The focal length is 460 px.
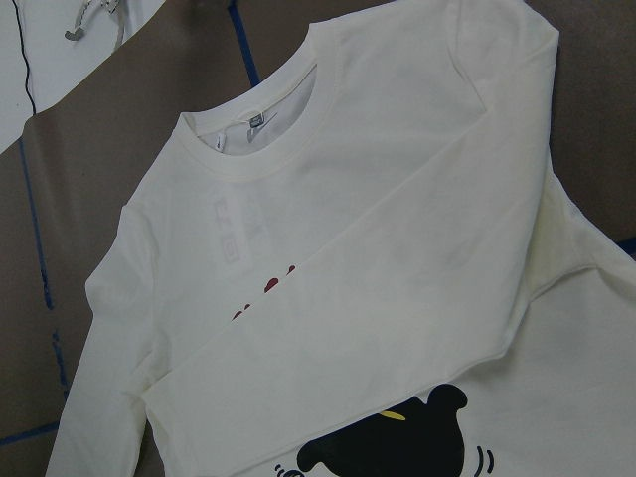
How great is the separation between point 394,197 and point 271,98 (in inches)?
6.22

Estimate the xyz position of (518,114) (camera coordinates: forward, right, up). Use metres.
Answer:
(0.325, 0.141, 0.086)

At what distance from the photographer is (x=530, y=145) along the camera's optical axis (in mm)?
320

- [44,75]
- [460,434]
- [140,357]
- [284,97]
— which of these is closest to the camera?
[460,434]

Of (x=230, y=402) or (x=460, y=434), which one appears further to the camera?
(x=230, y=402)

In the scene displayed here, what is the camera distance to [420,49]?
364 mm

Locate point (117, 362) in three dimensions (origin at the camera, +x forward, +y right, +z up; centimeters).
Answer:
(52.9, -23.2, -14.4)

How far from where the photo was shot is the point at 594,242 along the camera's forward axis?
292 millimetres

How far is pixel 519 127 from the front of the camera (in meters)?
0.324

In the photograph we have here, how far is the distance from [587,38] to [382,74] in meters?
0.147

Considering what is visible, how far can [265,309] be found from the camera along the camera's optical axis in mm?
425

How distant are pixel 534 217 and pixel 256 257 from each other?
0.791 ft

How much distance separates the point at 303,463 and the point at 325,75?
341 mm

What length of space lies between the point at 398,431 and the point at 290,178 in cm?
23.2

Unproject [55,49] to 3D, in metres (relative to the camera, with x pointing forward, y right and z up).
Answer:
(0.794, -0.458, 0.326)

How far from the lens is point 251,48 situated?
1.471 feet

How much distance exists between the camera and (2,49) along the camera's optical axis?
34.88 inches

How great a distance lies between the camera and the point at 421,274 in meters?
0.350

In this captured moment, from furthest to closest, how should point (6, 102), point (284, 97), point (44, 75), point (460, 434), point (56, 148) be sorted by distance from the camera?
point (6, 102) → point (44, 75) → point (56, 148) → point (284, 97) → point (460, 434)

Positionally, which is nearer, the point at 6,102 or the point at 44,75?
the point at 44,75

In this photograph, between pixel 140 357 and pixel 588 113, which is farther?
pixel 140 357

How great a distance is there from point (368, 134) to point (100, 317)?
1.271ft

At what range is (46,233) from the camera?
2.007ft
